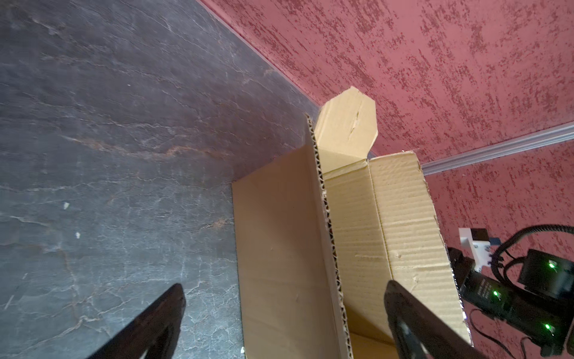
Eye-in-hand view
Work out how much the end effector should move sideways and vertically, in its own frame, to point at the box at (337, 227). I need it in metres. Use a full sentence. The in-plane displacement from the gripper axis to the box at (337, 227) amounts to 0.085 m to the right and 0.116 m down.
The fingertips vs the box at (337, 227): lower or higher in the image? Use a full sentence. The fingertips are lower in the image.
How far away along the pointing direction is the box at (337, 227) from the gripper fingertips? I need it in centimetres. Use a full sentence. The gripper's remaining advance to be level with the box at (337, 227) is 18.6 cm.
